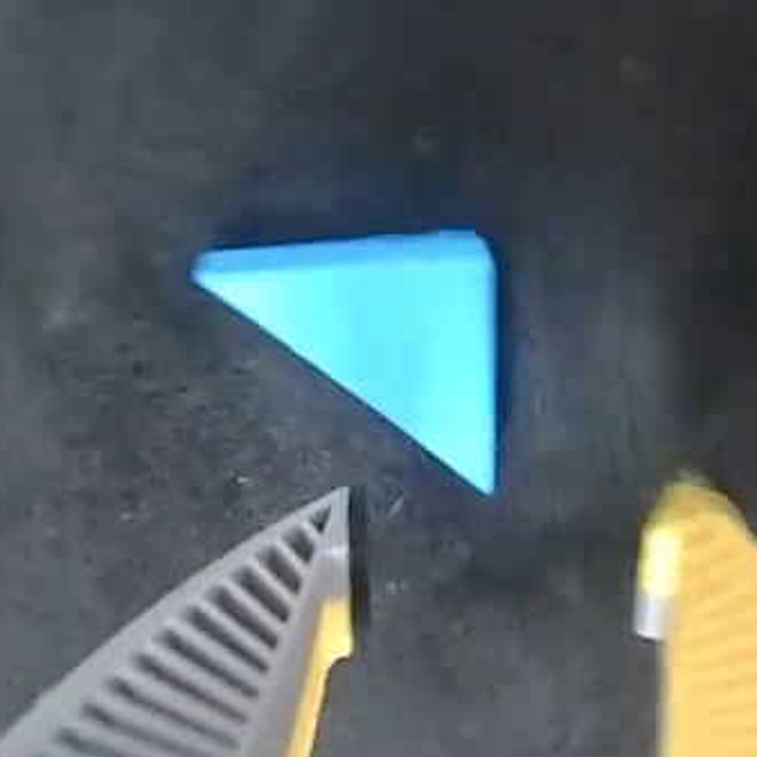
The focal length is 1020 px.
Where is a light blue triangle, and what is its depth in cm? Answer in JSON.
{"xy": [384, 339], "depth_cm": 12.2}
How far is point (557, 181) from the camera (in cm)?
12.2
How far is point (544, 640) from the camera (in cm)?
16.3
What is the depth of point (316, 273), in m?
0.117
